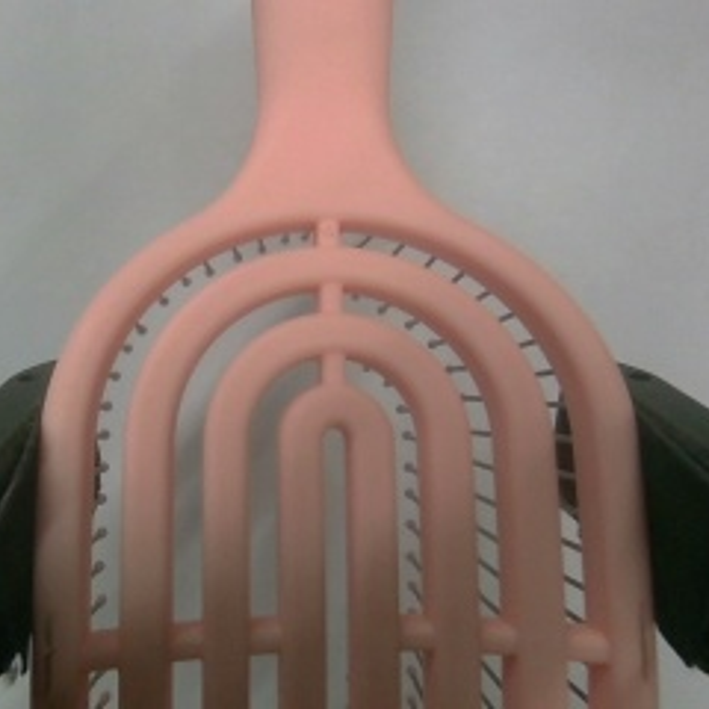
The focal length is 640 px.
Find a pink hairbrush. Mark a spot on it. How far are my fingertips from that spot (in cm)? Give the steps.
Where the fingertips would meet: at (318, 397), depth ≈ 11.4 cm
Pink hairbrush: at (326, 237), depth ≈ 7.7 cm
Ahead = object depth - fingertip depth = 7.7 - 11.4 = -3.7 cm
Right of the fingertips ≈ -0.2 cm
Down from the fingertips ≈ -2.2 cm
Straight-line distance = √(ahead² + right² + down²) = √((-3.7)² + (-0.2)² + (-2.2)²) = 4.3 cm
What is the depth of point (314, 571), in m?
0.069
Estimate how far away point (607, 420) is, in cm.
7.2
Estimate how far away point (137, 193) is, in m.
0.165
